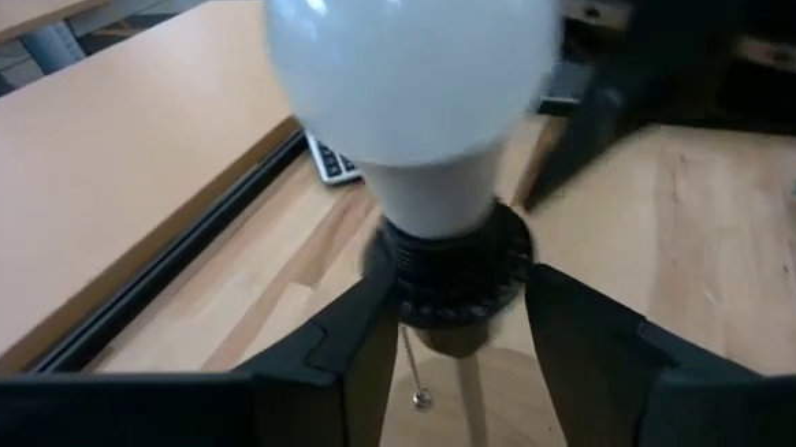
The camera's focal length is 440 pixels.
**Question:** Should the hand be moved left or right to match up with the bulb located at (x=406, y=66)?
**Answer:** Left.

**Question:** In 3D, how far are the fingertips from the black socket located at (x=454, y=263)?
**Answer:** Roughly 0.8 centimeters.

